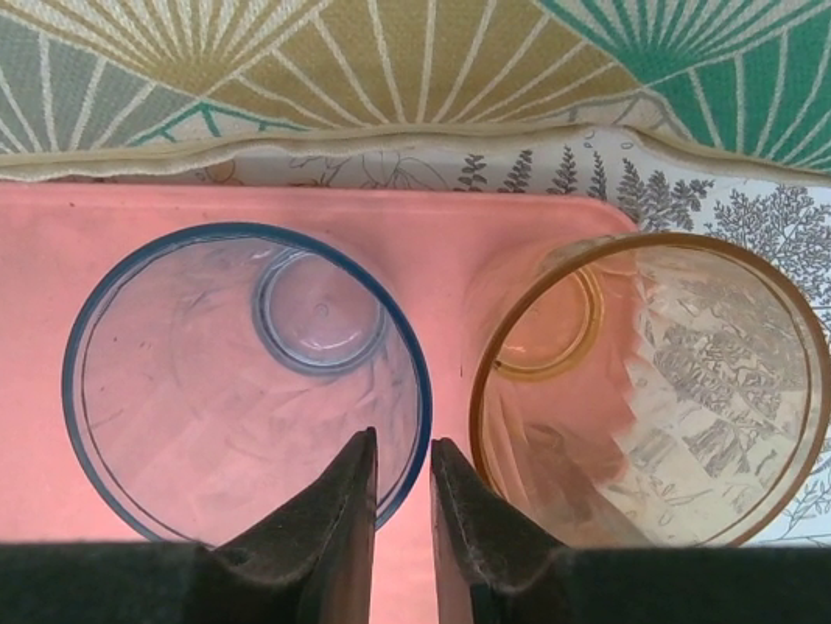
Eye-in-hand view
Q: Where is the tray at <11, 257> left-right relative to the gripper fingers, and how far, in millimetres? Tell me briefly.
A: 173 mm left to line up with the tray at <11, 257>.
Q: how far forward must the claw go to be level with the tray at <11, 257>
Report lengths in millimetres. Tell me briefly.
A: 126 mm forward.
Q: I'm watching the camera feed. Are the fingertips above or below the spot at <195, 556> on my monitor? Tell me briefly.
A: In the picture, the fingertips are above the spot at <195, 556>.
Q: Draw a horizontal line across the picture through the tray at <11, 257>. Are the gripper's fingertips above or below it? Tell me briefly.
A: The gripper's fingertips appear below the tray at <11, 257> in the picture.
